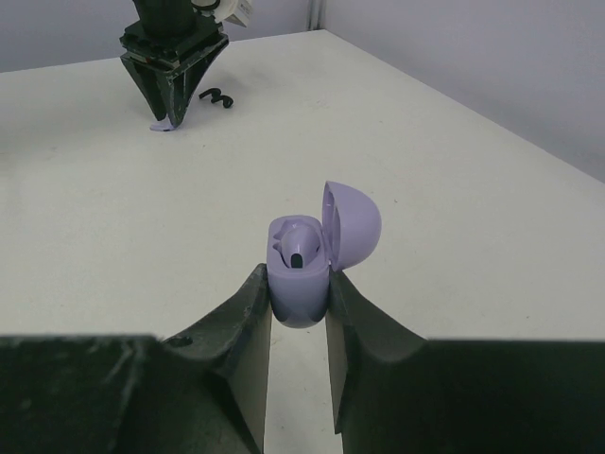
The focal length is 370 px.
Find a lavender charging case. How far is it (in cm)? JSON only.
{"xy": [303, 248], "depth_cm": 12.0}
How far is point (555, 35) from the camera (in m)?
0.502
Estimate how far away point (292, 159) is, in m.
0.445
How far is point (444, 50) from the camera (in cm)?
63.4
